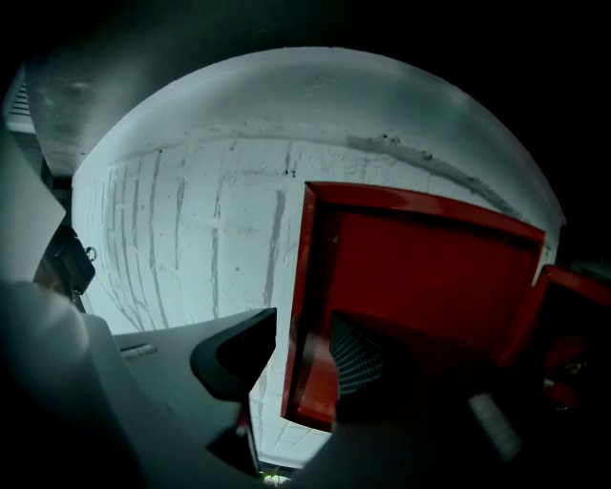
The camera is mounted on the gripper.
(1) camera to the point at [225, 136] distance pls
A rough figure will do.
Solution: 104 mm.
(2) Depth estimate for the point at [234, 305], please. A rough figure will do.
Solution: 137 mm.
(3) Looking at this photo, what's the depth of the point at [245, 201]? A rough figure will do.
Solution: 115 mm.
(4) Would you say the point at [215, 310] is behind the point at [199, 185], depth-wise, from the camera's view? (Y/N)
Solution: Y.
(5) Measure the point at [300, 113] to the point at [215, 310], straight line. A rough figure will do.
Solution: 212 mm.
